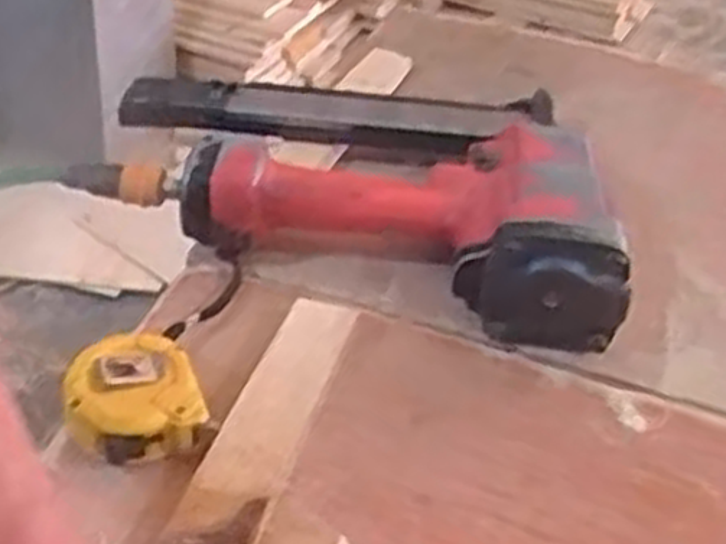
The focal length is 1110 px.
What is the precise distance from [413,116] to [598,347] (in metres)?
0.225

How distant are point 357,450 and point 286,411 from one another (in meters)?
0.041

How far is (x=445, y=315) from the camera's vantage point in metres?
0.657

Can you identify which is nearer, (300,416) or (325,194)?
(300,416)

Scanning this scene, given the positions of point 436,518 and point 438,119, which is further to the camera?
point 438,119

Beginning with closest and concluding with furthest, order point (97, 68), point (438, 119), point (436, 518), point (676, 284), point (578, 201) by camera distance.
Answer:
point (436, 518)
point (578, 201)
point (676, 284)
point (438, 119)
point (97, 68)

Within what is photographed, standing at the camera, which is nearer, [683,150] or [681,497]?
[681,497]

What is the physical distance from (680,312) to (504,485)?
0.184m

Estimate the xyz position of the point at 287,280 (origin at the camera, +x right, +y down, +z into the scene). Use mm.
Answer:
(-46, 5, 684)

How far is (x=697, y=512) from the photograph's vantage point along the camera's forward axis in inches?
22.01

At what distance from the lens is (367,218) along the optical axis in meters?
0.679

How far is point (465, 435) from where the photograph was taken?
582mm

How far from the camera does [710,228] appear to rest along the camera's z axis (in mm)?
724

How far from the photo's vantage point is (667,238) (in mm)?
719

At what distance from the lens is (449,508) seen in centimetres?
55.0

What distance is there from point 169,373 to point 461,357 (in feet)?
0.557

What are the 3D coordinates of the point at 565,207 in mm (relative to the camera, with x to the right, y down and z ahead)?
(112, -36, 617)

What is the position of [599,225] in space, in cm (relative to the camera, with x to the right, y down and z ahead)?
(13.0, -2.6, 61.1)

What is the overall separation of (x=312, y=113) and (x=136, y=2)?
1456 millimetres

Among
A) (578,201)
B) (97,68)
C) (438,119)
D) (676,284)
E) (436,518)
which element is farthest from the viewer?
(97,68)

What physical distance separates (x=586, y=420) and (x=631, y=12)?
1.981 metres

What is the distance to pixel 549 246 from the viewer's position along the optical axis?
603 millimetres

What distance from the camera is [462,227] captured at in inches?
25.70
